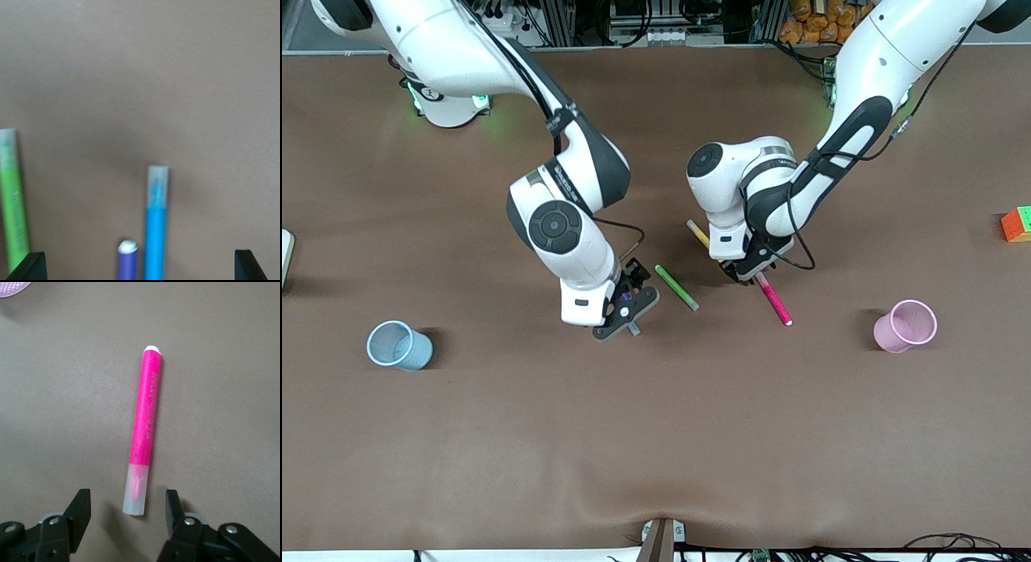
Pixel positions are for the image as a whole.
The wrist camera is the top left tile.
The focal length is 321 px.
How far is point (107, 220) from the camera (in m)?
0.27
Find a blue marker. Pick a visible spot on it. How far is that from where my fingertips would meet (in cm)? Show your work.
Where the fingertips would meet: at (141, 256), depth ≈ 16.4 cm
Blue marker: at (154, 258), depth ≈ 25.8 cm
Forward = object depth - fingertip depth = 25.8 - 16.4 = 9.4 cm
Right of the fingertips ≈ 0.5 cm
Down from the fingertips ≈ 3.6 cm
Total distance = √(forward² + right² + down²) = √(9.4² + 0.5² + 3.6²) = 10.1 cm
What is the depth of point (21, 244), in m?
0.27
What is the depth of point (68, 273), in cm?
27.7
